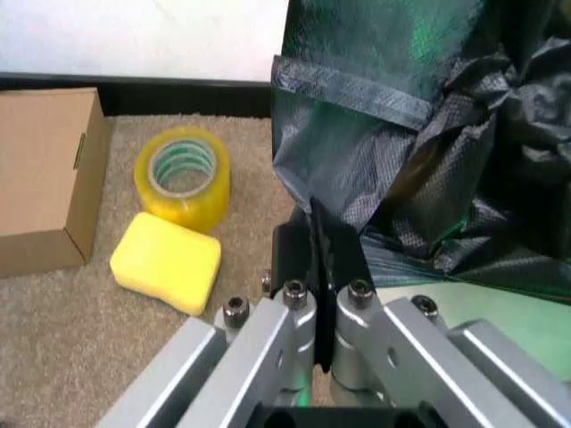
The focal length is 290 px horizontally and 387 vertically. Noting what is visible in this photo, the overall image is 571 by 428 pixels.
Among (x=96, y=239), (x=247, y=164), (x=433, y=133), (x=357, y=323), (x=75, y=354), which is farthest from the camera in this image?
(x=247, y=164)

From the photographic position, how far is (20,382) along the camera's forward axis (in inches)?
11.13

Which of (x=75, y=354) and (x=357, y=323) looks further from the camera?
(x=75, y=354)

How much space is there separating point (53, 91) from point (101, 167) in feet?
0.331

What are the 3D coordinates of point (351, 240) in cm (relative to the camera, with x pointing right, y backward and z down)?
(2.6, -11.5, 0.7)

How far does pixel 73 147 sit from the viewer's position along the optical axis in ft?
1.178

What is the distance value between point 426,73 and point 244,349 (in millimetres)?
105

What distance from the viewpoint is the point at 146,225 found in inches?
13.73

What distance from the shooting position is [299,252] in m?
0.112

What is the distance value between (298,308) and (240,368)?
0.030m

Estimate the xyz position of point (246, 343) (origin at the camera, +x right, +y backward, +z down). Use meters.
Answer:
(-0.009, -0.071, 0.023)

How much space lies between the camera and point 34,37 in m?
0.399

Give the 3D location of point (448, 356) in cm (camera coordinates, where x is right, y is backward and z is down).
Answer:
(3.7, -6.5, 2.4)

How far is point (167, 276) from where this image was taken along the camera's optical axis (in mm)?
327

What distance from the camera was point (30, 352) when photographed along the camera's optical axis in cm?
29.7

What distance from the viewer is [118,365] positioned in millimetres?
301

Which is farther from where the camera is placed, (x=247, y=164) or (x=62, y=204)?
(x=247, y=164)

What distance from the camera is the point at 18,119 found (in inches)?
14.51

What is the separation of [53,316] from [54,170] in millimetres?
127

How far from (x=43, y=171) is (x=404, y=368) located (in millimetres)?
418

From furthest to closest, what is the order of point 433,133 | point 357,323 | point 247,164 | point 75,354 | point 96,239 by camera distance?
point 247,164 > point 96,239 > point 75,354 > point 433,133 > point 357,323

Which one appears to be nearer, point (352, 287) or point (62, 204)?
point (352, 287)

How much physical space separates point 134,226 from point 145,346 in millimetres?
107
